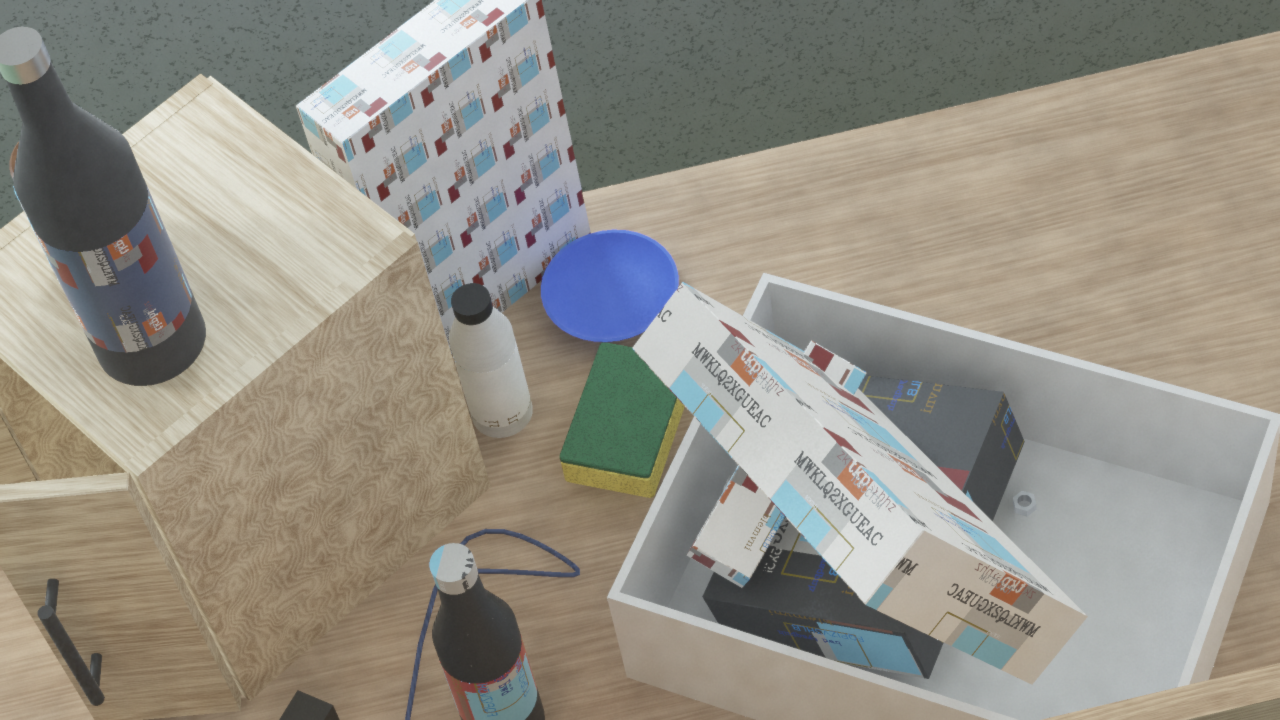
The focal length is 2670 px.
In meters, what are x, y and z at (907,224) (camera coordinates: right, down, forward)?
(0.220, -0.111, 2.197)

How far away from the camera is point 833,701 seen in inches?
73.89

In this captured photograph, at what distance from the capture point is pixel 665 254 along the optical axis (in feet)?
7.150

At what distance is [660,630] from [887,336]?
0.984ft

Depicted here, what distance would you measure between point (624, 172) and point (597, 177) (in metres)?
0.027

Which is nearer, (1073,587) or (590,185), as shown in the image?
(1073,587)

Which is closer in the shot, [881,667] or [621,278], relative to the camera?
[881,667]

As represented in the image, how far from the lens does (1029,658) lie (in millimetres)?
1772

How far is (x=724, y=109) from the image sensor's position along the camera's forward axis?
2.577m

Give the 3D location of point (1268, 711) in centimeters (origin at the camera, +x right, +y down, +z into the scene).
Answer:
(34.3, 19.2, 146.1)

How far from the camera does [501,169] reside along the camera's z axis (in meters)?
2.073

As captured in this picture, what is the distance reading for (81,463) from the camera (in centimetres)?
207.8

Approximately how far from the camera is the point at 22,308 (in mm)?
1844

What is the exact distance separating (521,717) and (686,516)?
0.197 meters

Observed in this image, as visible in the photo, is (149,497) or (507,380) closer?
(149,497)

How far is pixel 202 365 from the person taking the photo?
5.900 ft

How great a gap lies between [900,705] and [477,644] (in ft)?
0.964

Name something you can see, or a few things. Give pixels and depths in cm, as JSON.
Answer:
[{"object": "bowl", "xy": [608, 285], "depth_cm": 219.1}]
